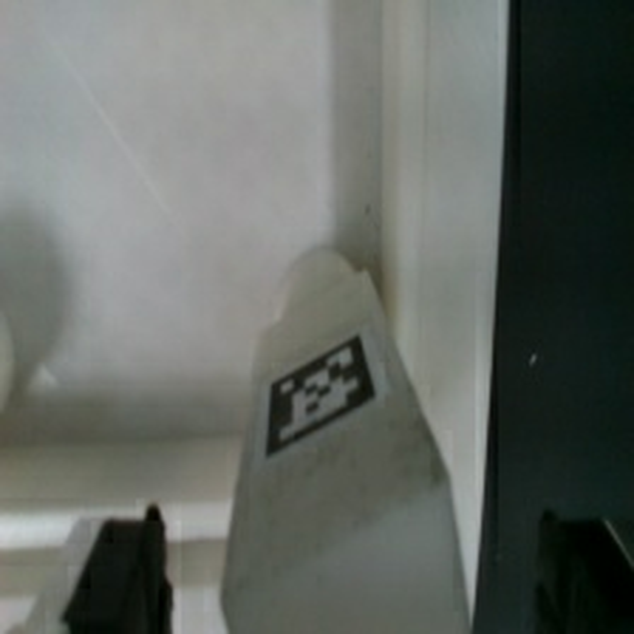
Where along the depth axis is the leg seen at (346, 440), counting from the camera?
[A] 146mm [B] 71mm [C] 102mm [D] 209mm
[B]
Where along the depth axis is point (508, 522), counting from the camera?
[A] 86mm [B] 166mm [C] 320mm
[B]
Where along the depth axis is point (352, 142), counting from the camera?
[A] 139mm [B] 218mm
[A]
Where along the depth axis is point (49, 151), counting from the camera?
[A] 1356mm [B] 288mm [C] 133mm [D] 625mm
[C]
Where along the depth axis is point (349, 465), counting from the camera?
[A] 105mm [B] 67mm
[B]
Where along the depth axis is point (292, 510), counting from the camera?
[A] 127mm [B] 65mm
[B]
